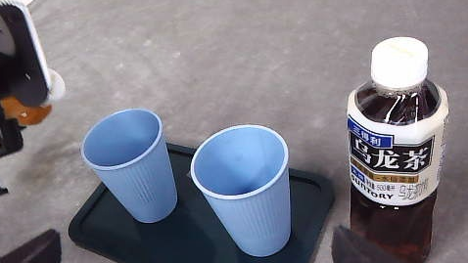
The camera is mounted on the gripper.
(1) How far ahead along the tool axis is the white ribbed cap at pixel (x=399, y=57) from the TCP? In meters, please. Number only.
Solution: 0.155
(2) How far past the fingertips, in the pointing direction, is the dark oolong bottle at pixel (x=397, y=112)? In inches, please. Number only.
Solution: 5.9
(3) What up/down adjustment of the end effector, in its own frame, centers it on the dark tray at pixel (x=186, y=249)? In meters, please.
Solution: down by 0.195
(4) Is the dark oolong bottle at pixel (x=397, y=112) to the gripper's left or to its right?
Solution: right
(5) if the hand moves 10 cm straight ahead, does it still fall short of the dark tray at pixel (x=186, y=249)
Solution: Yes.
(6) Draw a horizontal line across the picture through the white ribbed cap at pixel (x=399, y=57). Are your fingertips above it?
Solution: No.
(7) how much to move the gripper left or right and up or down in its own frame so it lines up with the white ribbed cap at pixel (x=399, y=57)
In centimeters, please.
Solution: right by 11.9 / up by 2.2
